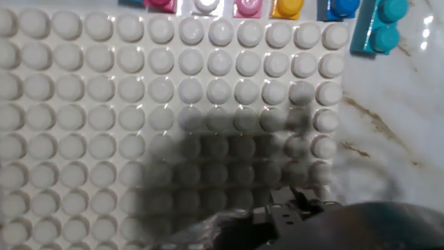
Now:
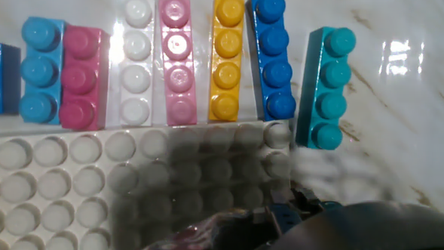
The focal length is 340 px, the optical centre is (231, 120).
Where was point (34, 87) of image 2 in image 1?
out of view
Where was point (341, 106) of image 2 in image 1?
[402, 8]
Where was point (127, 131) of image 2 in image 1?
[198, 17]
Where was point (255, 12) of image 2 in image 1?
out of view
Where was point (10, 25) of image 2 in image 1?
out of view
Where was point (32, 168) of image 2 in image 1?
[112, 41]
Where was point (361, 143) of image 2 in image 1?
[412, 58]
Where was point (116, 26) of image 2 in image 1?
out of view
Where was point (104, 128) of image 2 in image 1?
[176, 13]
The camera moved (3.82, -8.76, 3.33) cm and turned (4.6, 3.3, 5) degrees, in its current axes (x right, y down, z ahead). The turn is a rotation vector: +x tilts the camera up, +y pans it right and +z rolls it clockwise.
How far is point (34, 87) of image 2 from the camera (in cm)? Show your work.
In image 1: out of view, so can't triangulate
Estimated depth ≈ 30.7 cm
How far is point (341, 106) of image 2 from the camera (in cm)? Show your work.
In image 1: (402, 8)
Lens distortion: small
Without the rotation = (402, 8) rotated by (-4.6, -3.3, -5) degrees = (366, 27)
Parallax in y = 27 − 106 = -79 px
Pixels from centre = 27 − 120 = -93 px
Depth = (focal length × move down − pixels from centre × move ahead) / parallax = (340 × (-8.76) − (-93) × 3.33) / (-79) = (-2978.4 − (-309.69)) / (-79) = -2668.71 / (-79) = 33.8 cm
